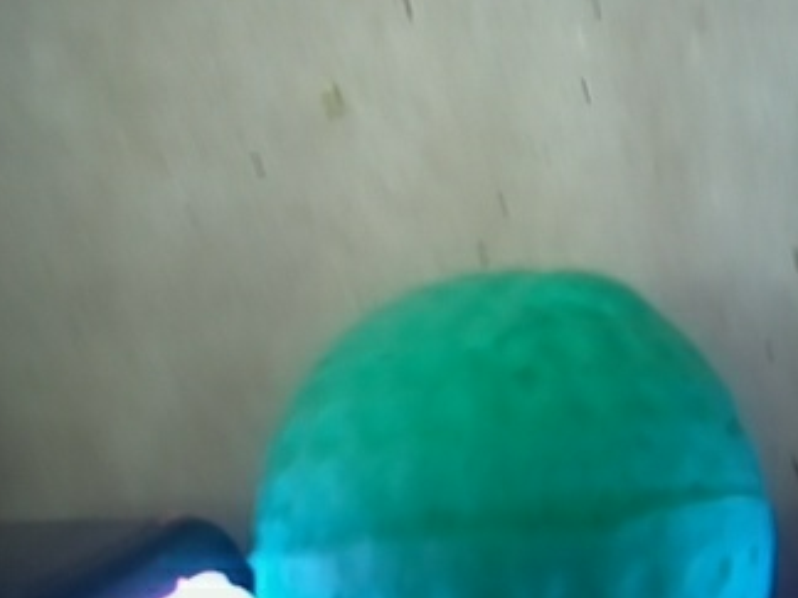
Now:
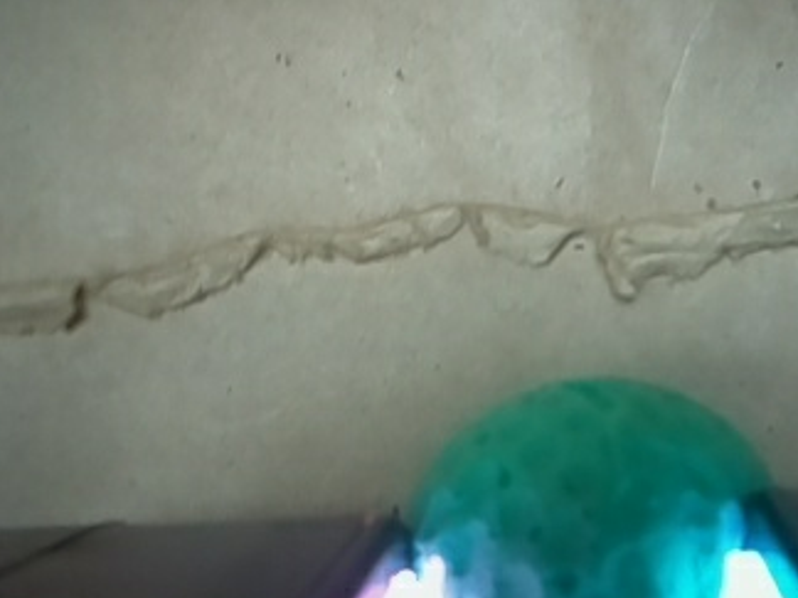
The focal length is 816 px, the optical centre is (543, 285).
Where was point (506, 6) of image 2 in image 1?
out of view
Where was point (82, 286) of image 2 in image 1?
out of view
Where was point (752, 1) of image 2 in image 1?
out of view
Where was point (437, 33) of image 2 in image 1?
out of view
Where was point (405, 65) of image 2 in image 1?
out of view
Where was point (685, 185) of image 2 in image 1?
out of view
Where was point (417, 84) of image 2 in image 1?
out of view
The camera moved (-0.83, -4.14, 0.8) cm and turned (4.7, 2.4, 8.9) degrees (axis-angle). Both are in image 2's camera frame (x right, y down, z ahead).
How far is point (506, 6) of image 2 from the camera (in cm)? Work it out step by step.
In image 1: out of view, so can't triangulate
Depth ≈ 7.8 cm
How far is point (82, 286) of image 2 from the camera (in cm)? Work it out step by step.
In image 1: out of view, so can't triangulate
Depth ≈ 7.3 cm
